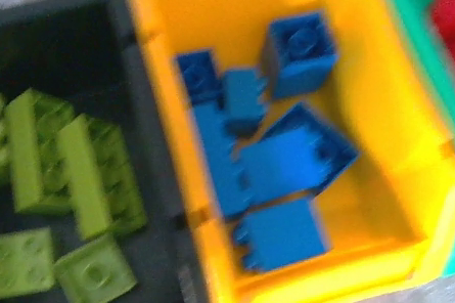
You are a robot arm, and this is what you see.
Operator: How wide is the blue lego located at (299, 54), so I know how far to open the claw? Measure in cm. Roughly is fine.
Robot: ~4 cm
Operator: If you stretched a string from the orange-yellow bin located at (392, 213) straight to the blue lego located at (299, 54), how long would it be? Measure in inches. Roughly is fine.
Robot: ~4 in
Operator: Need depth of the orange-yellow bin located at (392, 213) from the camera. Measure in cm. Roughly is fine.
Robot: ~22 cm
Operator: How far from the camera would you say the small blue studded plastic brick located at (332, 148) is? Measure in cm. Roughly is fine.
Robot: ~23 cm
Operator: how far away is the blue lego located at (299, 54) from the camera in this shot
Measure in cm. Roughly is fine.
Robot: ~23 cm
